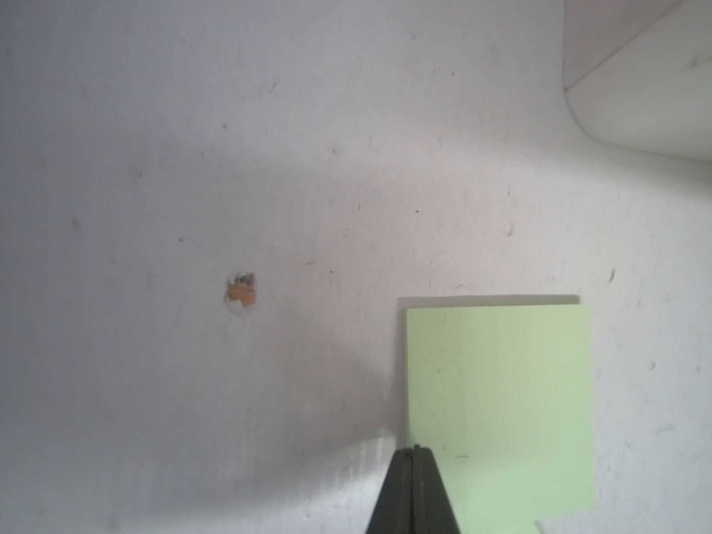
**How far does the spot located at 497,402 lie from the point of view of this shot?**
0.106 m

**From the camera, how far is the table located at 179,139?**
0.098 m

**In the actual world, the table located at 179,139 is how far from the spot located at 497,402?**
0.135 m

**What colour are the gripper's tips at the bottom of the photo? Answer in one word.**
Black

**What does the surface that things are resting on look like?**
It is a pale, whitish surface with small marks and a chipped spot.

**How far into the scene is point 660,394, counting from the camera?**
0.114 m

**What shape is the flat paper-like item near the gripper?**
Roughly square

